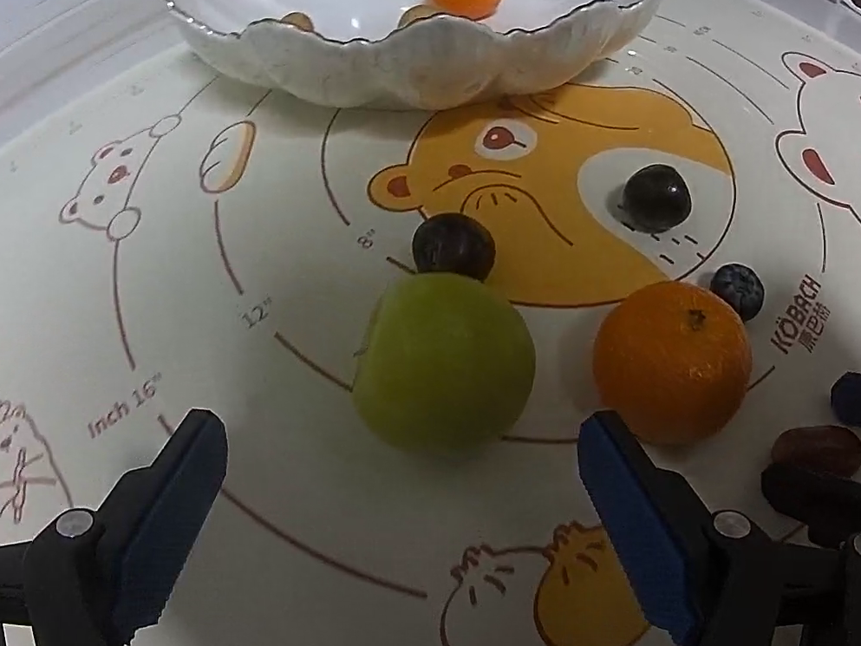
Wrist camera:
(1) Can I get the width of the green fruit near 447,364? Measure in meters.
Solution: 0.043 m
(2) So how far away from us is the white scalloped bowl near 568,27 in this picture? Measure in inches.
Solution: 7.0 in
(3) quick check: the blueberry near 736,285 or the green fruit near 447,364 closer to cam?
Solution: the green fruit
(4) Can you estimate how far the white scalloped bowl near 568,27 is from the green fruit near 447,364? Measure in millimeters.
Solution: 139 mm
